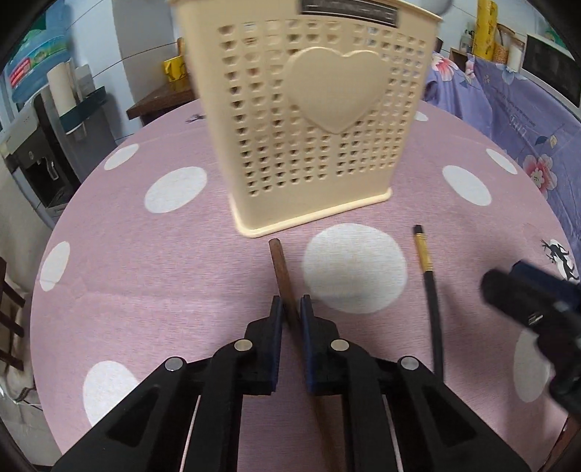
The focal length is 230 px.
**Question:** Find a brown wooden chopstick. Give the pixel, then the depth in meters.
**Answer:** (x=280, y=267), 0.14 m

**Question:** depth from camera for the cream perforated utensil holder located at (x=310, y=119)
No need to be exact.
**Answer:** About 0.10 m.

**Question:** Could you work out the distance between the surface at (x=321, y=162) and the surface at (x=142, y=366)? No need to be exact.
**Answer:** About 0.17 m.

**Question:** Checking: how far is the pink polka-dot tablecloth located at (x=144, y=274) from my camera right now? No need to be exact.
**Answer:** About 0.14 m.

**Question:** Straight-line distance, the surface at (x=238, y=108) to the surface at (x=185, y=72)? No need to be exact.
**Answer:** About 0.93 m.

